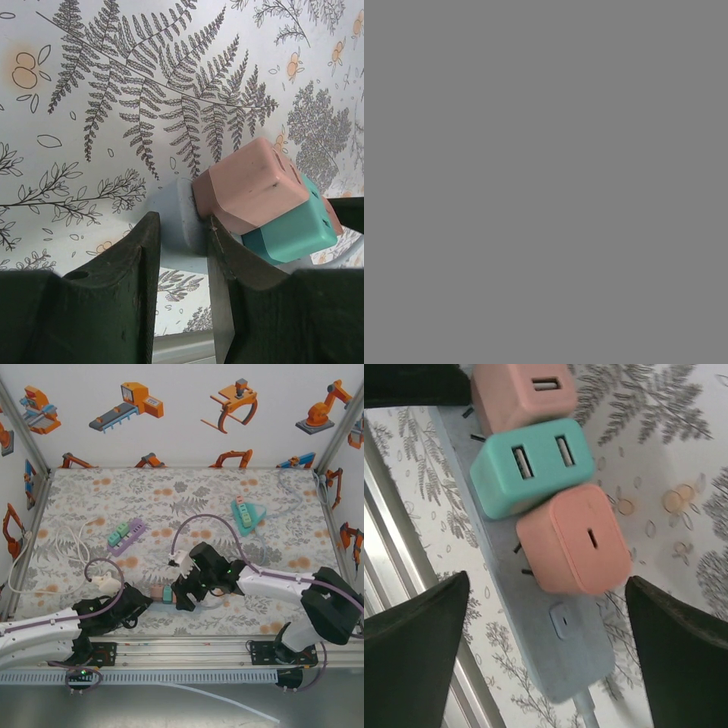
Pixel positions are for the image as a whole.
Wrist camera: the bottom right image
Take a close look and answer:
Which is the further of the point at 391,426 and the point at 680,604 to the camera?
the point at 391,426

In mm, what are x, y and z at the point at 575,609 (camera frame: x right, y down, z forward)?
(14, 31, 157)

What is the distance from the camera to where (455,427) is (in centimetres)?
14.6

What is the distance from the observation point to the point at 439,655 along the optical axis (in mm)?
112

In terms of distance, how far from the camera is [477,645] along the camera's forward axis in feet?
0.742

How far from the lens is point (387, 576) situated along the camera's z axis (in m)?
0.245

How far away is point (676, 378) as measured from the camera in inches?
6.05

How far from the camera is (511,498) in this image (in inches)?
4.45

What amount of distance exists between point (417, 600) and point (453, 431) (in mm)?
80

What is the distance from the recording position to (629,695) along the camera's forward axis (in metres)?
0.192

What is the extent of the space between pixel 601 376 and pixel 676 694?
152mm

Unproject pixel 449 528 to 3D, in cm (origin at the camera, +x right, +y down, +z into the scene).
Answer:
(-6.5, -1.2, 21.6)

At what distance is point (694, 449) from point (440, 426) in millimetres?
123

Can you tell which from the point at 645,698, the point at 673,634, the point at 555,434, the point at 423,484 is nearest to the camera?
the point at 673,634

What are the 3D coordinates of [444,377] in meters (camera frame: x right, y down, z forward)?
(-0.045, -0.074, 0.140)

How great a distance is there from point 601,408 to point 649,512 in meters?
0.061

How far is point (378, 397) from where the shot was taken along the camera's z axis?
0.425 ft

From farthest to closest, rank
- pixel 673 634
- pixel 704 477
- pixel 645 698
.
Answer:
pixel 645 698 → pixel 704 477 → pixel 673 634

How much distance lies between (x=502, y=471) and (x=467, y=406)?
60 millimetres

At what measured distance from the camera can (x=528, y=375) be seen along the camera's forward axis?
0.116 meters

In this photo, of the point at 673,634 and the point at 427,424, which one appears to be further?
the point at 427,424

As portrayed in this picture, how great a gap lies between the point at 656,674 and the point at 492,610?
0.431ft

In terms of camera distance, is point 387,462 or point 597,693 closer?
point 597,693
